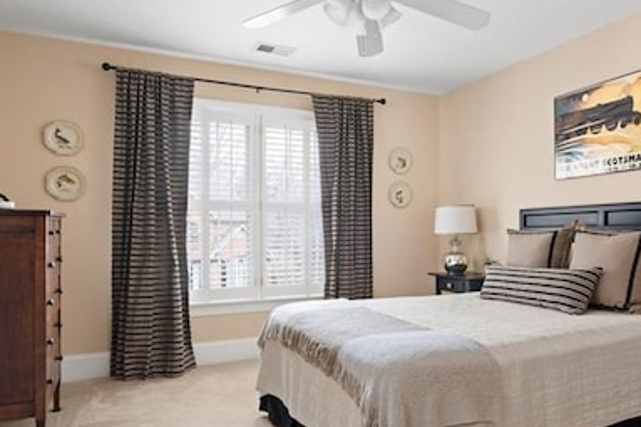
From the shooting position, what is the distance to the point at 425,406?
176 cm

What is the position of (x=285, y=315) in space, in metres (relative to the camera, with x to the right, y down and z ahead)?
(-0.18, 0.57, 2.92)

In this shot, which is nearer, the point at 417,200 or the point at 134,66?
the point at 134,66

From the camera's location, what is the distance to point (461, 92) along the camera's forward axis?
5.17 metres

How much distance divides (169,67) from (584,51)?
3.27 meters

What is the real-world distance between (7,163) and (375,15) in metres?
3.03

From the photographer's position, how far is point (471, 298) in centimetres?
323

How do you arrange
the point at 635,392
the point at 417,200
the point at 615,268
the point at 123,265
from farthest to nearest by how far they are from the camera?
the point at 417,200 > the point at 123,265 > the point at 615,268 > the point at 635,392

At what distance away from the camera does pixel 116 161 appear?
14.1 ft

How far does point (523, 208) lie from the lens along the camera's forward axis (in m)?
4.23

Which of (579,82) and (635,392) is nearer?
(635,392)

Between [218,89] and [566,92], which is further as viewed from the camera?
[218,89]

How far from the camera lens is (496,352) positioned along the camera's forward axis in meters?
1.97

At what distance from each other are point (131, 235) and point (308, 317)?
6.88ft

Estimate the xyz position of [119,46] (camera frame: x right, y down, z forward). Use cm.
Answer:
(-155, -131, 442)

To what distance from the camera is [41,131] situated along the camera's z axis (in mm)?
4228

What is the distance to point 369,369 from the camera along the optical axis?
1.89m

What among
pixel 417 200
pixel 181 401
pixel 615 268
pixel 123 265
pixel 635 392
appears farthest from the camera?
pixel 417 200

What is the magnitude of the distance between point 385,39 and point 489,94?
51.2 inches

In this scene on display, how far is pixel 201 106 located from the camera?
466cm

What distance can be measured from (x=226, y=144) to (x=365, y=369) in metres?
3.21

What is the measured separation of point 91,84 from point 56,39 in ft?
1.26

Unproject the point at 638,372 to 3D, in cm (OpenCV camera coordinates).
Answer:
(149, 75, 224)
